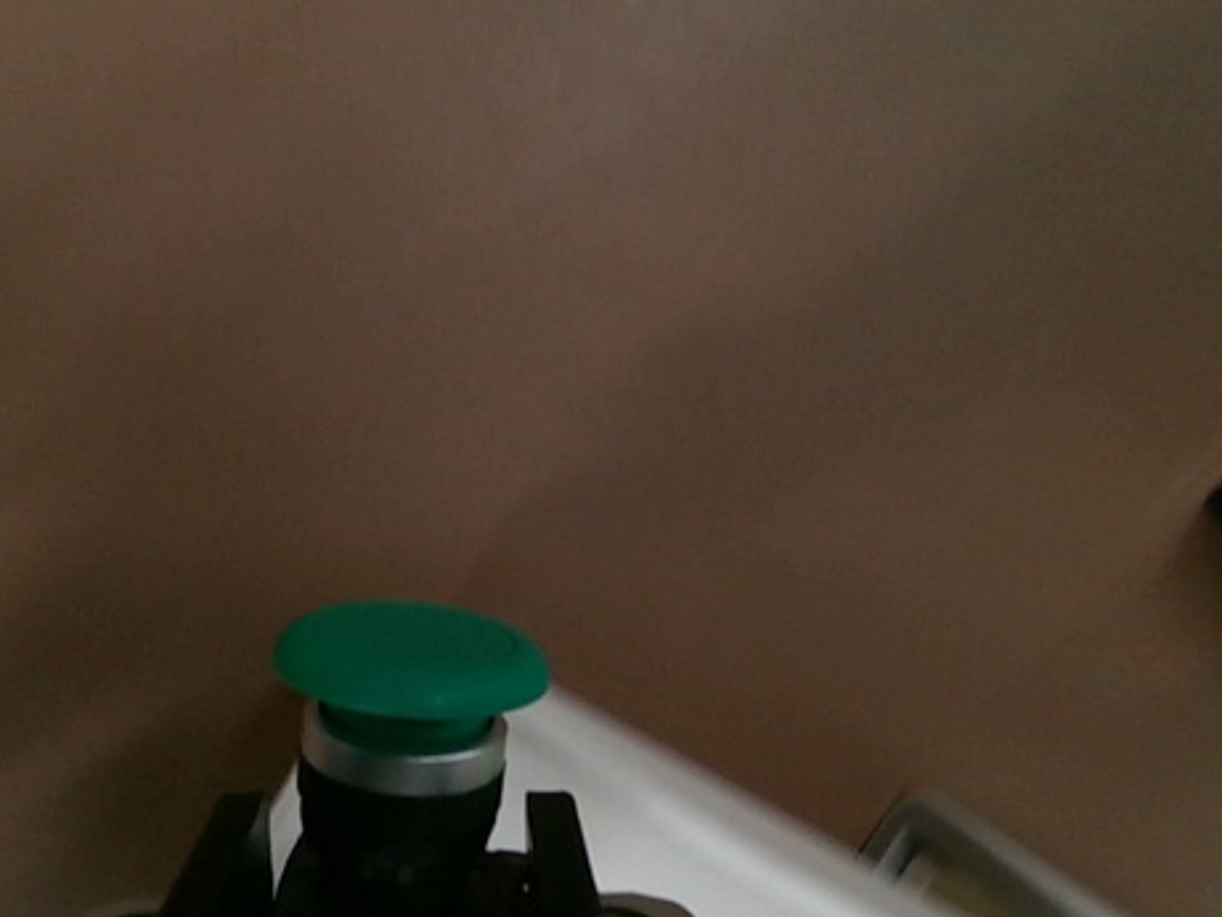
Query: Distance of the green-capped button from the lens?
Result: About 5.6 in
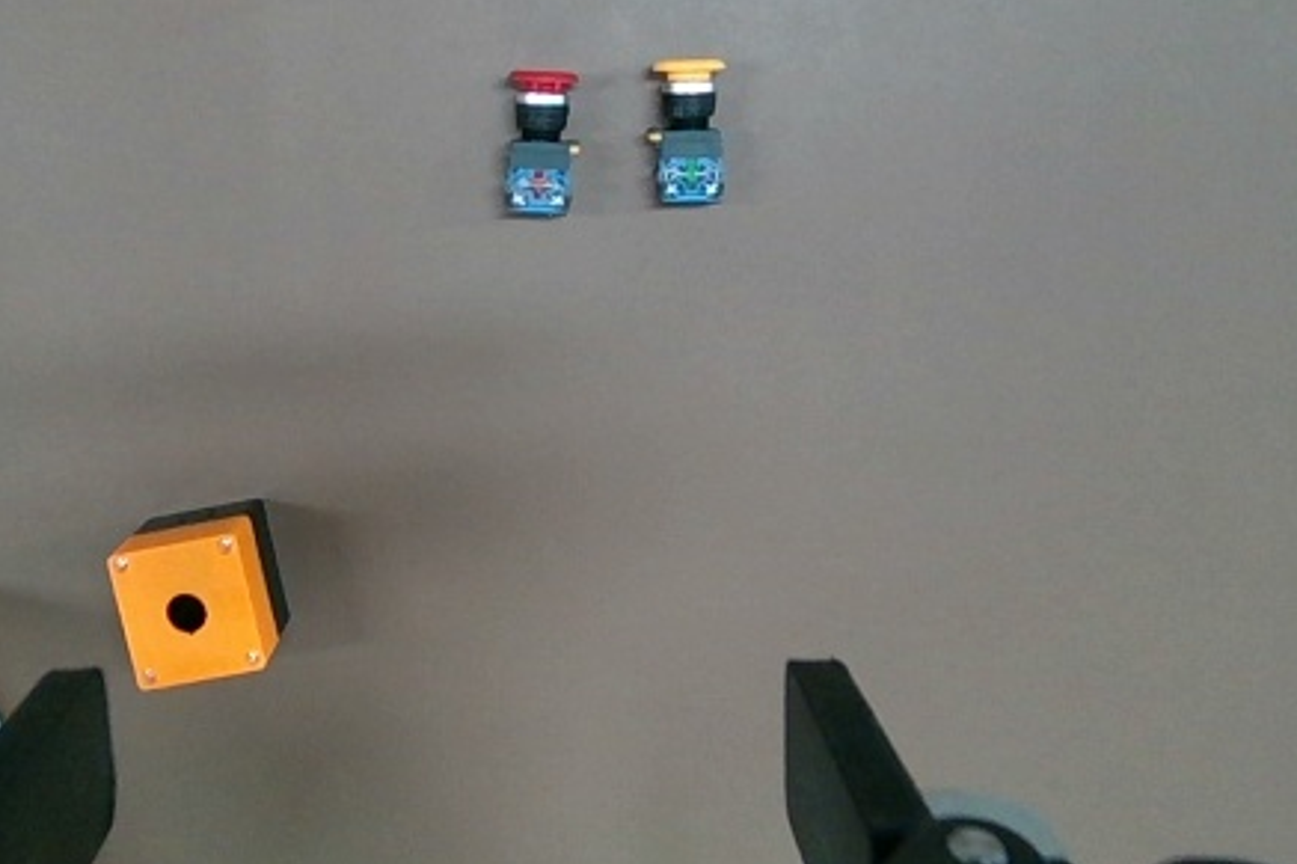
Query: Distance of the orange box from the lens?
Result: About 24.0 in
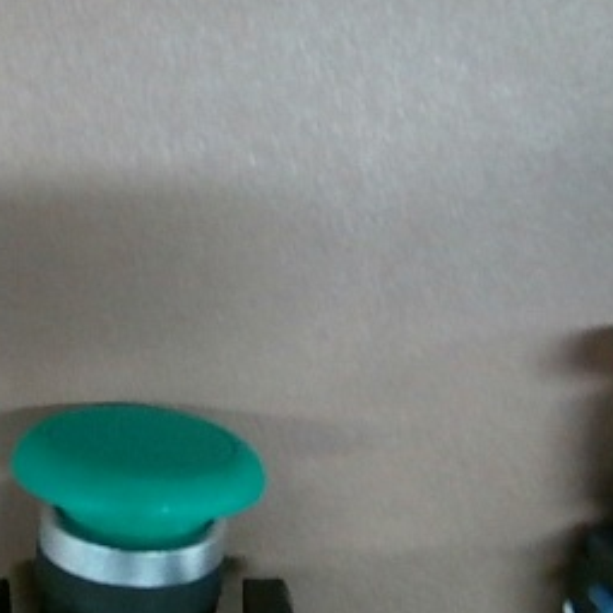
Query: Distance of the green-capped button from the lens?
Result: About 5.5 in
